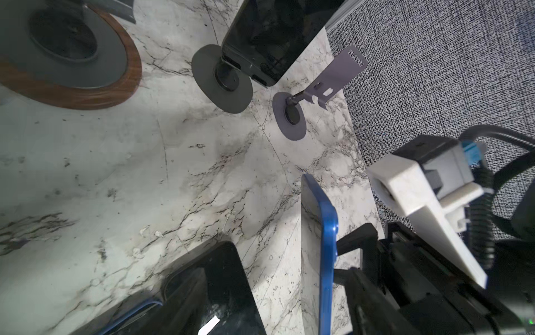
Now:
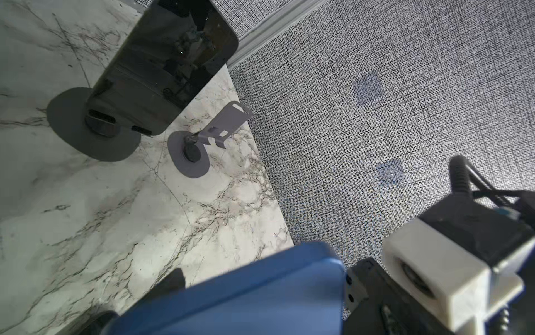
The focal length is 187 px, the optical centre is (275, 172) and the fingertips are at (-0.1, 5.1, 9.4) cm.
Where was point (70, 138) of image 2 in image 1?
[205, 89]
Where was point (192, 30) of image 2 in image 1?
out of view
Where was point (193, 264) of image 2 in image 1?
[289, 223]
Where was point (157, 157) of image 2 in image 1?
[264, 114]
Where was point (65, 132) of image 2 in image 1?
[202, 83]
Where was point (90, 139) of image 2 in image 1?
[218, 91]
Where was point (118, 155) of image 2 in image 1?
[236, 108]
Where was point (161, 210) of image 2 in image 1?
[266, 165]
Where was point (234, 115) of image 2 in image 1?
[345, 66]
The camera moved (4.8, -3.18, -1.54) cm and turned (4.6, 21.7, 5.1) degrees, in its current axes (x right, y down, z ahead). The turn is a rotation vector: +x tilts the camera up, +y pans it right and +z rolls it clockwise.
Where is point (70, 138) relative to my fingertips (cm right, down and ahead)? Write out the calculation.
In image 1: (205, 89)
Lens distortion: small, but non-square pixels can throw off triangulation
Depth by eye ≈ 19.5 cm
Right of the camera ≈ -21.5 cm
Down from the camera ≈ -3.3 cm
From the fingertips = (right, down, depth) - fingertips = (-21.5, -3.3, 19.5) - (-0.1, 5.1, 9.4) = (-21.4, -8.4, 10.1) cm
Would closing now pinch that exact spot? no
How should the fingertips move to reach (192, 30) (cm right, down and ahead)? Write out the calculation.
In image 1: out of view, so can't triangulate
Depth by eye ≈ 16.3 cm
Right of the camera ≈ -7.3 cm
Down from the camera ≈ -11.5 cm
From the fingertips = (right, down, depth) - fingertips = (-7.3, -11.5, 16.3) - (-0.1, 5.1, 9.4) = (-7.2, -16.6, 6.9) cm
Would closing now pinch that exact spot? no
